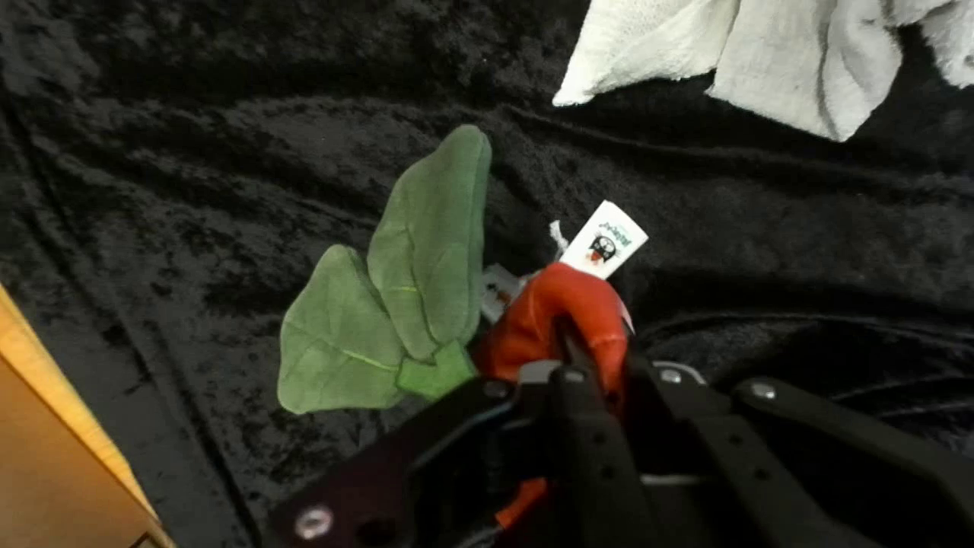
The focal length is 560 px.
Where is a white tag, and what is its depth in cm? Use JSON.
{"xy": [610, 238], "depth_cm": 28.1}
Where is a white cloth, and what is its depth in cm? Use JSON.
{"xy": [803, 55], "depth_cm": 24.4}
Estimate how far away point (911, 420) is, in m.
0.259
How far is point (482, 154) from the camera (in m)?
0.195
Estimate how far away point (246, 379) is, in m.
0.326
